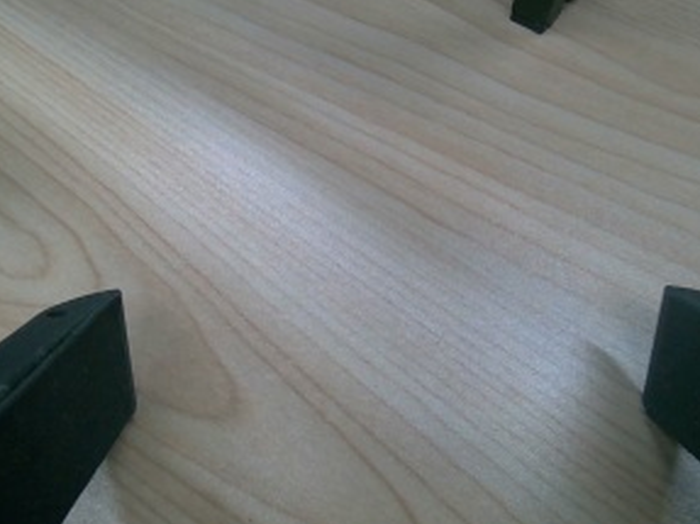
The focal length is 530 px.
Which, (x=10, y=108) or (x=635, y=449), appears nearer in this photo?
(x=635, y=449)

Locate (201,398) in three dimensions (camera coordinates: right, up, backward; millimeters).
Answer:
(-27, -25, -96)

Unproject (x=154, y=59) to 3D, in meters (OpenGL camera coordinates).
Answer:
(-0.050, 0.052, -0.135)

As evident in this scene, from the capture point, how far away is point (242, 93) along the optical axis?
130 mm

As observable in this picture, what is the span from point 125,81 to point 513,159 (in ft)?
0.317

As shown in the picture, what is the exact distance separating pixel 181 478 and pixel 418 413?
0.043 metres

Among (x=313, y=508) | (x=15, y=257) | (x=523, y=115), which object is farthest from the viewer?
(x=523, y=115)

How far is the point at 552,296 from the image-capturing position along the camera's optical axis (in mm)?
107

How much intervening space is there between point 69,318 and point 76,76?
8.9cm

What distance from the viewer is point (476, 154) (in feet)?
0.403

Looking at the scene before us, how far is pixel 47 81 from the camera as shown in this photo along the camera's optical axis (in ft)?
0.431

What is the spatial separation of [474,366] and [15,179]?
0.353ft

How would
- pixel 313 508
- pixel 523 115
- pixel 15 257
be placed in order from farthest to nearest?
pixel 523 115 > pixel 15 257 > pixel 313 508

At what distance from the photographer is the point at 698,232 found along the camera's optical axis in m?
0.114

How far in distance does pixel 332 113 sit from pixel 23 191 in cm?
7.3

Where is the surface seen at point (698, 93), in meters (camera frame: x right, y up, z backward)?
(0.086, 0.041, -0.133)

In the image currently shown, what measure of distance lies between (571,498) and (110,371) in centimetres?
7.7

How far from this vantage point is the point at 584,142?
12.5cm

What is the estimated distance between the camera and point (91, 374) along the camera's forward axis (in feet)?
0.226

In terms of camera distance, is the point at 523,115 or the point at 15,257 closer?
the point at 15,257

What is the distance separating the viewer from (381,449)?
0.092 meters

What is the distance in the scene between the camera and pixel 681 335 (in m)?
0.077
